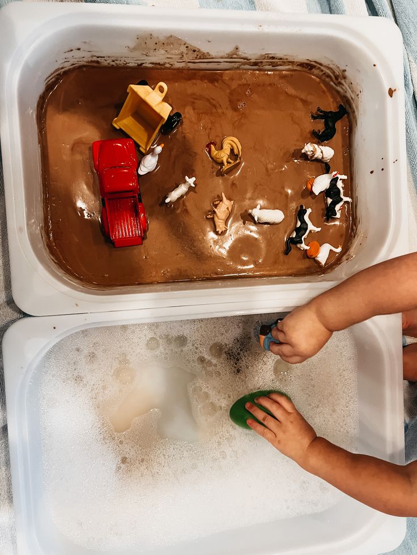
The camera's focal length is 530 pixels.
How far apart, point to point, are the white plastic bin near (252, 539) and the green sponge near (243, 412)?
Somewhere around 5.5 inches.

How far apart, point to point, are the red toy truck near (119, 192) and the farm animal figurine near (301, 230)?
Somewhere around 8.0 inches.

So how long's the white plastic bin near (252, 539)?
17.2 inches, roughly.

